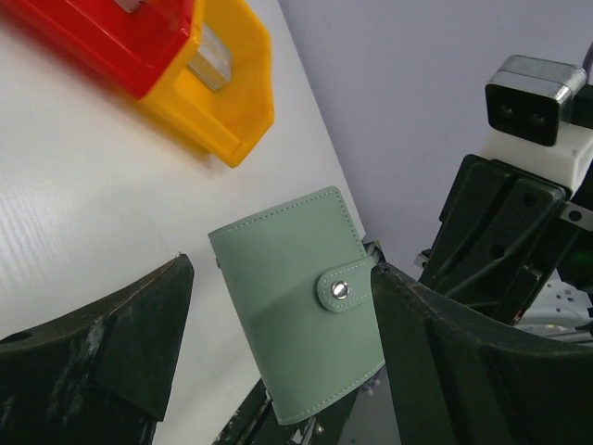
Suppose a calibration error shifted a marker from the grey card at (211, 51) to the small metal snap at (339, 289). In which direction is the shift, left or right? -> right
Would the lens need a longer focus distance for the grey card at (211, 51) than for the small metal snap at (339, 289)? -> yes
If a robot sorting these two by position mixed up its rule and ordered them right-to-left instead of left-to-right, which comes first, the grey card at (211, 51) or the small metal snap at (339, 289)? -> the small metal snap
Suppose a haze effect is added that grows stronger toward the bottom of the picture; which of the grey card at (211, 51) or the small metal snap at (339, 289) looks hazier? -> the small metal snap
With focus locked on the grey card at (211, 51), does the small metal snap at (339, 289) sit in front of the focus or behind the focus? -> in front of the focus
